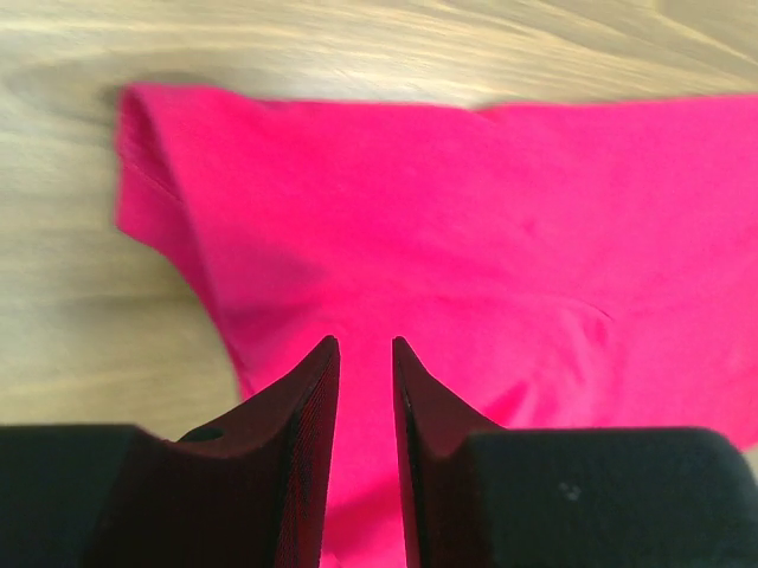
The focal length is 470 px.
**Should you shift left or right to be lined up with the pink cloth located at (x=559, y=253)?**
Right

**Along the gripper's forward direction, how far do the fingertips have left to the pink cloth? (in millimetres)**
85mm

